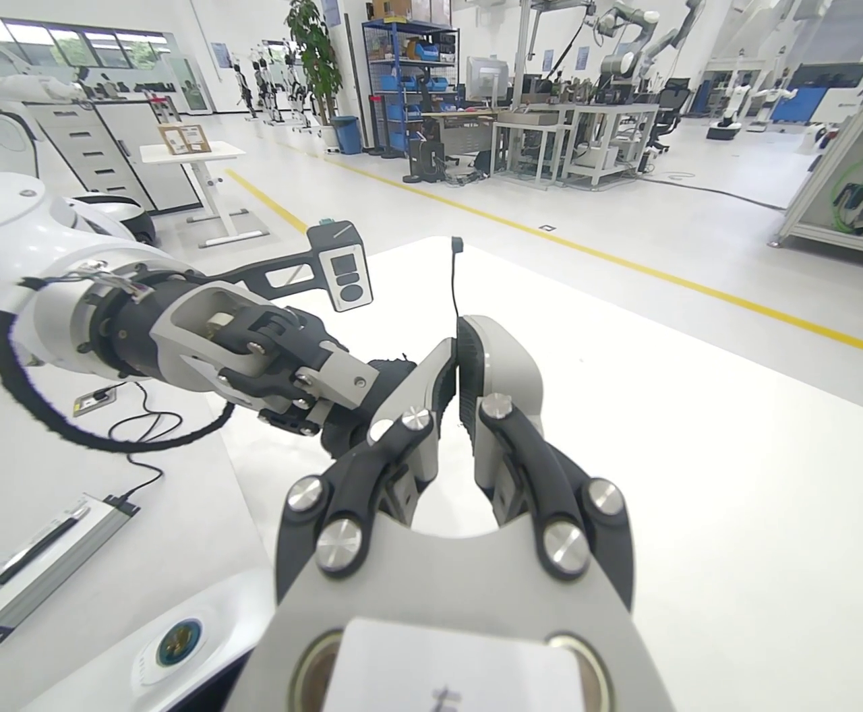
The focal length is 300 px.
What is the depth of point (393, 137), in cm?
447.9
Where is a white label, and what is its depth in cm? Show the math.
Position in the image: (388, 666)
Opposite edges: (336, 665), (577, 665)
Size in pixels = 577 − 336 = 241 px
Real size ≈ 3.6 cm
Distance from the camera = focal length × real size / size in pixels = 300 × 3.6 / 241 = 4.5 cm
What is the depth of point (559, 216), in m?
2.887
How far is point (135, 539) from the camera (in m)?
0.848
